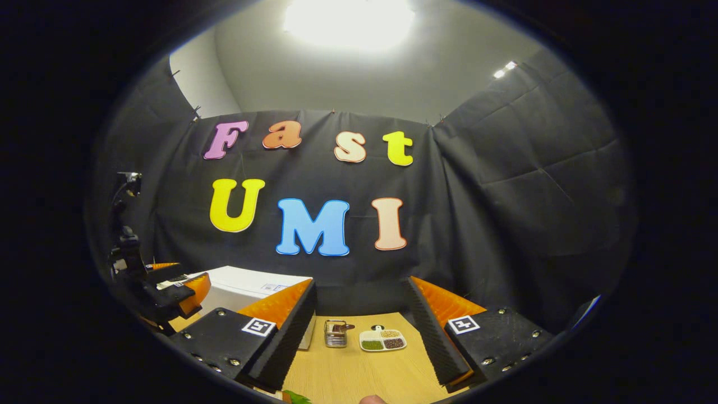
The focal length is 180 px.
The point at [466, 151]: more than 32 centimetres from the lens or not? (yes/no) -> Yes.
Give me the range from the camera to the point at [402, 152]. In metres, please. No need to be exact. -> It's roughly 1.02 metres from the lens.
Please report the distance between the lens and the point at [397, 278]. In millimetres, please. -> Its depth is about 821 millimetres.
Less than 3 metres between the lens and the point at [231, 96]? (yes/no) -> Yes.
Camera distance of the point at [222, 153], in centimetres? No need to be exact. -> About 77 centimetres from the camera.
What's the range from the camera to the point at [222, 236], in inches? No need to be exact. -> Roughly 27 inches from the viewpoint.
